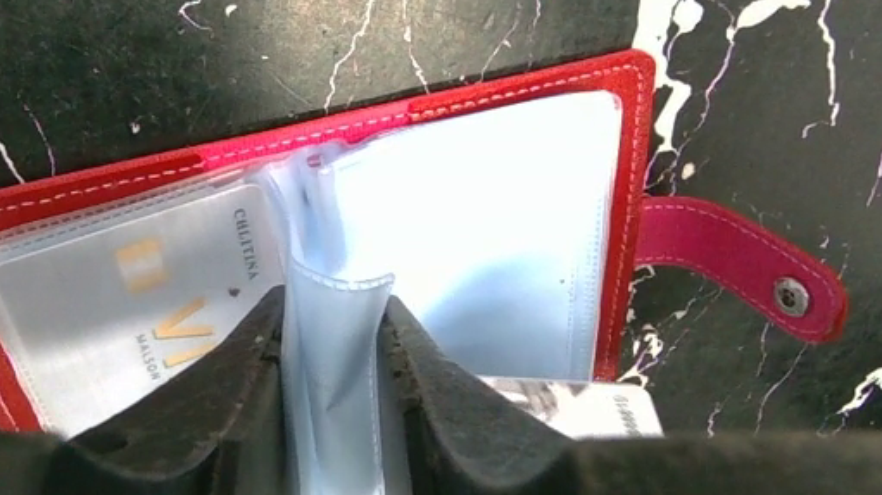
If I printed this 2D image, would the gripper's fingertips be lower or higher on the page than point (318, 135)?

Lower

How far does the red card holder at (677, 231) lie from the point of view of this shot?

19.2 cm

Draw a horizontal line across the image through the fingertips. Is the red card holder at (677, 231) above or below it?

Above

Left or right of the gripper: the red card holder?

Right

